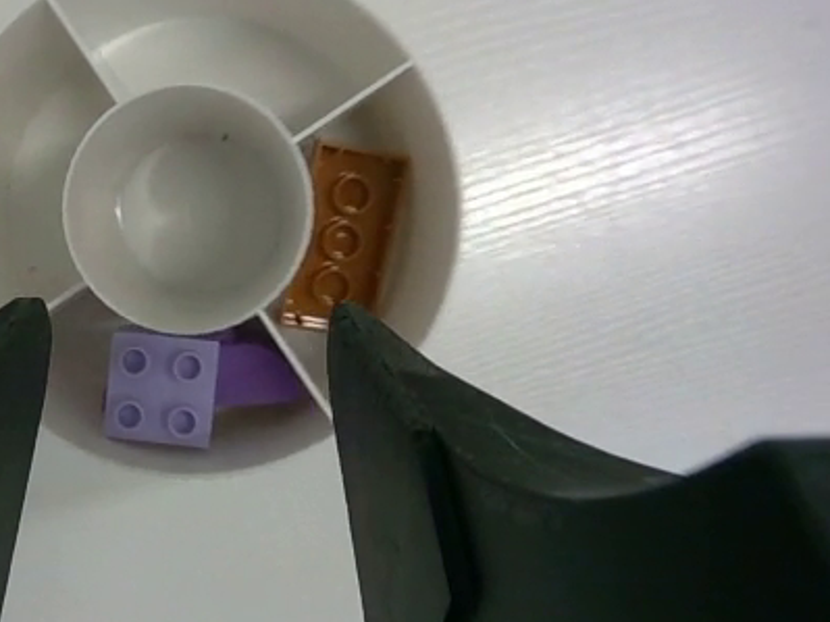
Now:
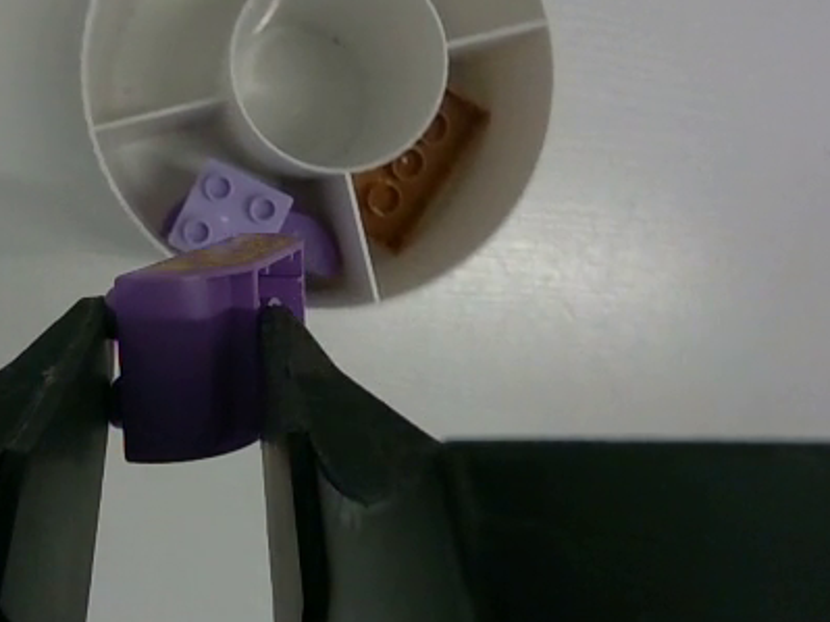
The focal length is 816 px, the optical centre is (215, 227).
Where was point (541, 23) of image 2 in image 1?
[405, 66]
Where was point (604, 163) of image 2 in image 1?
[568, 144]
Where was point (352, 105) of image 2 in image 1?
[267, 196]
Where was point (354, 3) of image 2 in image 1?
[204, 112]
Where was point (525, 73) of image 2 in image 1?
[417, 114]
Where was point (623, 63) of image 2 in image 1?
[545, 32]
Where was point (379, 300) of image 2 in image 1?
hidden
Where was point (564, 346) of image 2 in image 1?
[603, 354]
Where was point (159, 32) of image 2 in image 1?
[45, 196]
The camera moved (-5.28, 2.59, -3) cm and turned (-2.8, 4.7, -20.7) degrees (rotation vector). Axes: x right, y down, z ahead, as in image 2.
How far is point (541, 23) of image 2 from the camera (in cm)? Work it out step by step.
Match in image 1: (405, 66)
Lens distortion: small
Corrected for the turn = (405, 66) rotated by (2.8, -4.7, 20.7) degrees = (389, 94)
Disparity in x = 389 - 541 = -152 px
Pixels from centre = 389 - 215 = 174 px
Depth = (focal length * move right - pixels from centre * move ahead) / disparity = (816 * (-5.28) - 174 * (-3)) / (-152) = (-4308.48 - (-522)) / (-152) = -3786.48 / (-152) = 24.9 cm
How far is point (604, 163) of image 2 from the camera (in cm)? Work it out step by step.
Match in image 1: (568, 144)
Lens distortion: small
Corrected for the turn = (568, 144) rotated by (2.8, -4.7, 20.7) degrees = (506, 223)
Disparity in x = 506 - 604 = -98 px
Pixels from centre = 506 - 215 = 291 px
Depth = (focal length * move right - pixels from centre * move ahead) / disparity = (816 * (-5.28) - 291 * (-3)) / (-98) = (-4308.48 - (-873)) / (-98) = -3435.48 / (-98) = 35.1 cm
